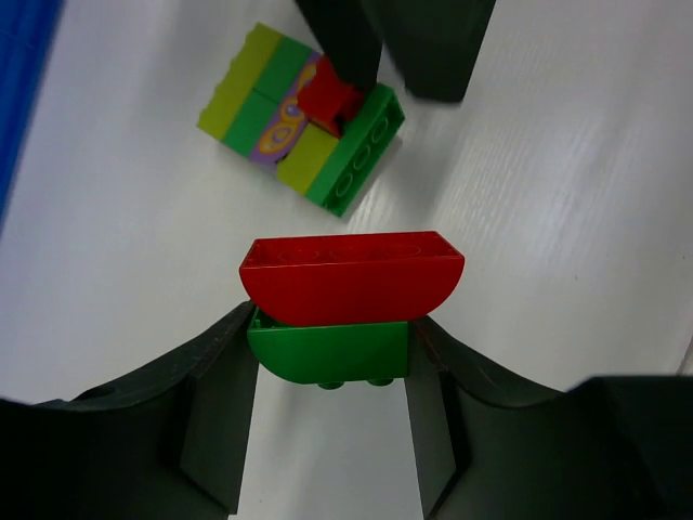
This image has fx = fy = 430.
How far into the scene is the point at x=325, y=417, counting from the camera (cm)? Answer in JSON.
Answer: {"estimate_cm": 25.3}
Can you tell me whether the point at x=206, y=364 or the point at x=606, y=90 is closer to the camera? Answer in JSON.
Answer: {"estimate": "point at x=206, y=364"}
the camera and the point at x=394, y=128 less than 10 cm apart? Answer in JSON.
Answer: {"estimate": false}
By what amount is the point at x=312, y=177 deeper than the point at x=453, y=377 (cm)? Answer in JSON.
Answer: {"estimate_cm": 11.6}
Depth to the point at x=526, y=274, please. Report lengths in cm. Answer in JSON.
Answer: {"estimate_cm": 23.9}
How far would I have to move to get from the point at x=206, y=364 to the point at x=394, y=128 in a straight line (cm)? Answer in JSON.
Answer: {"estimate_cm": 16.4}
